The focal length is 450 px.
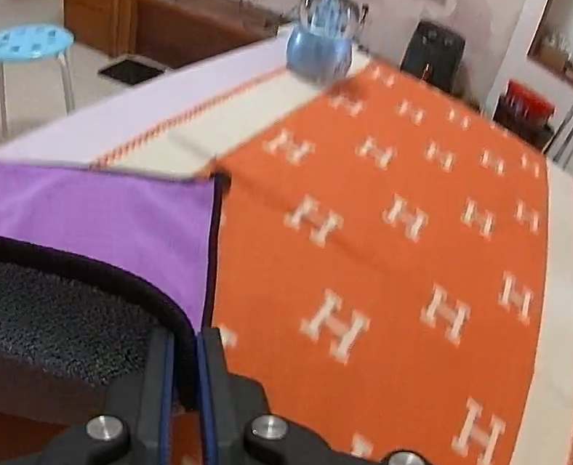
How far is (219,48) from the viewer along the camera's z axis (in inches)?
79.13

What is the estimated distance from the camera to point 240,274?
0.349 metres

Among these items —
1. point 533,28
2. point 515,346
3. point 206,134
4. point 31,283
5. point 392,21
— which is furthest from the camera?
point 392,21

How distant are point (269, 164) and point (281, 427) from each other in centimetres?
40.5

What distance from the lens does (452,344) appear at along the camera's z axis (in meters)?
0.359

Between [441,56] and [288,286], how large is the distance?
161.9 centimetres

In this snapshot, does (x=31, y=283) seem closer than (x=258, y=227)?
Yes

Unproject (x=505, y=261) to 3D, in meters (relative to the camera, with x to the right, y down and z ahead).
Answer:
(0.253, 0.033, 0.464)

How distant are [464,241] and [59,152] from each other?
0.437 metres

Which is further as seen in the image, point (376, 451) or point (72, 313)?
point (376, 451)

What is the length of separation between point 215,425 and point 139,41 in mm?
2529

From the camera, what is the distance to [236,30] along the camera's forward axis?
1.912 m

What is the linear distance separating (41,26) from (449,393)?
1600 mm

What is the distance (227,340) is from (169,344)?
203mm

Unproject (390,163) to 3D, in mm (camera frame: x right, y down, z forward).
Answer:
(131, -84, 537)

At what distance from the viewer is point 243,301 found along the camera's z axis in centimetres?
33.1

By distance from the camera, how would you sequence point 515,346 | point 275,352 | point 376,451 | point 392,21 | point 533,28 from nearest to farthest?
point 376,451 < point 275,352 < point 515,346 < point 533,28 < point 392,21

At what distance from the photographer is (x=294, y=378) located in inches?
11.68

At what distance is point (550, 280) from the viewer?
0.466 meters

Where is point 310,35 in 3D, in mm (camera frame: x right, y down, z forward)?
(47, -295, 632)

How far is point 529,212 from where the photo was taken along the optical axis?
564 mm

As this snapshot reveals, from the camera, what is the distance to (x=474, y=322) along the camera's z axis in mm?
383

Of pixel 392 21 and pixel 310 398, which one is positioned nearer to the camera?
pixel 310 398
